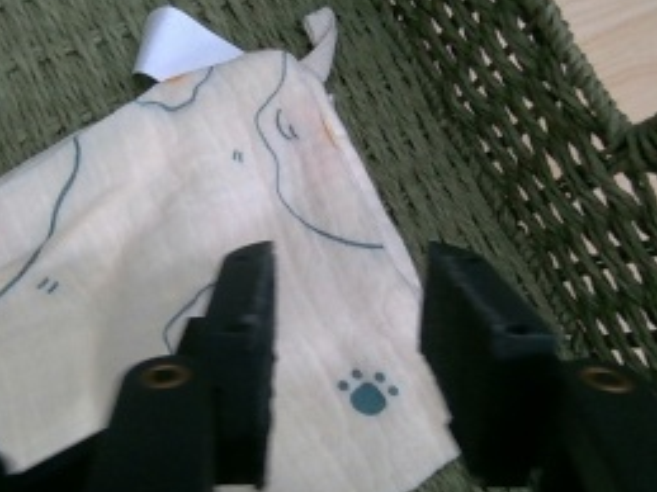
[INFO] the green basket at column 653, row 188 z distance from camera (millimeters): 158
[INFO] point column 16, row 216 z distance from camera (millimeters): 153
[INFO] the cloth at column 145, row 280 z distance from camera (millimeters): 165
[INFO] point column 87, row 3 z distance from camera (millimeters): 198
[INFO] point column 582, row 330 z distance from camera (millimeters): 208
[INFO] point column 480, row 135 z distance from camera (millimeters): 210
